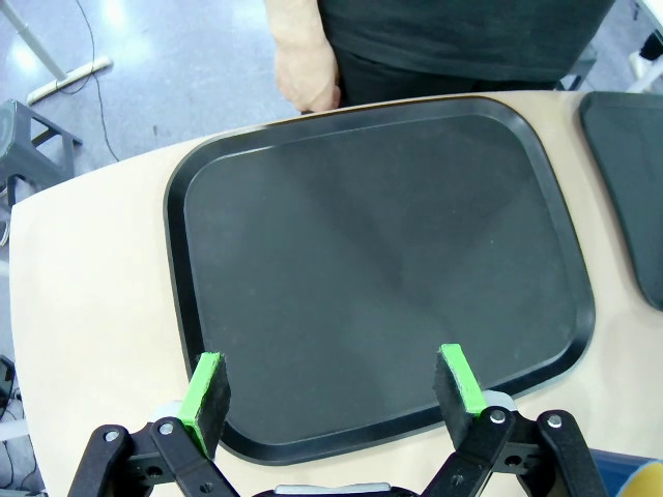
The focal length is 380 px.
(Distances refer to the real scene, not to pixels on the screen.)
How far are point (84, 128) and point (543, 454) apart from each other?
1.696 meters

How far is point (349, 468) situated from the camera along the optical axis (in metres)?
0.259

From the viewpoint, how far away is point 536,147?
313mm

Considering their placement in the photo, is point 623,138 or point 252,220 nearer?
point 252,220

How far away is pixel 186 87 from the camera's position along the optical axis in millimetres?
1293

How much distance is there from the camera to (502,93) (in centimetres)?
34.1

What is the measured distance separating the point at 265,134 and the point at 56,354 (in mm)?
274

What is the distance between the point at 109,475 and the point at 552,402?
332 mm

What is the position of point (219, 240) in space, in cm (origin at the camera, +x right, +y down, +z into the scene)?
(-8.9, -1.1, 29.0)

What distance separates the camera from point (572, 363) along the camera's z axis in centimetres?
26.6

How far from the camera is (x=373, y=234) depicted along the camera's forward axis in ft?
0.969

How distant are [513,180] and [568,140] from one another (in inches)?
4.12

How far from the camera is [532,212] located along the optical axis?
0.307 m

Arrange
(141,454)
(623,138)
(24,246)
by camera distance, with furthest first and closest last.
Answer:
(623,138) > (24,246) > (141,454)

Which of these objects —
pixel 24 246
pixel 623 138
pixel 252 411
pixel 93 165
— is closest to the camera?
pixel 252 411

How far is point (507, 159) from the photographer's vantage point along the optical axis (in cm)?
31.7

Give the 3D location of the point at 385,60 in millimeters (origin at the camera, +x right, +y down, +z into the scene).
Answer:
(60, -211, 366)

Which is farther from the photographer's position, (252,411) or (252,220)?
(252,220)

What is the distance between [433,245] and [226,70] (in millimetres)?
1336

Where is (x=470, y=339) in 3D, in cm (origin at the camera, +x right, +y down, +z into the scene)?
(11.2, 6.7, 28.0)

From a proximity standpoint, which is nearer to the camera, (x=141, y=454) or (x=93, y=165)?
(x=141, y=454)

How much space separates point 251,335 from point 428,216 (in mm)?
170

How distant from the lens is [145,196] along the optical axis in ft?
0.980
